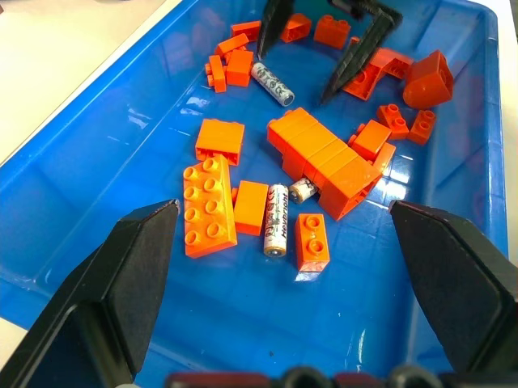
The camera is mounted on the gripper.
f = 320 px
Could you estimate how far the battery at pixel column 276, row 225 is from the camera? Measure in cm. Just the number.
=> 18.2
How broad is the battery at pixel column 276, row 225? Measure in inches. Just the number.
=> 0.5
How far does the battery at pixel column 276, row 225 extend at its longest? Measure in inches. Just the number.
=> 1.7
